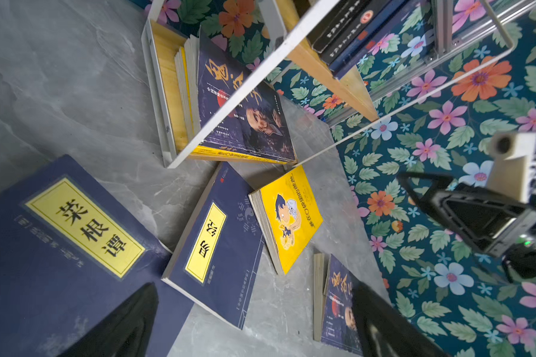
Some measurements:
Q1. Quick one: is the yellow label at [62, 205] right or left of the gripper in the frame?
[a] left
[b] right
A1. a

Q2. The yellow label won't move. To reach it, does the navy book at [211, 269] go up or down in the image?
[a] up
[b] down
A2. a

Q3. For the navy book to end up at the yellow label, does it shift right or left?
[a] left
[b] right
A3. a

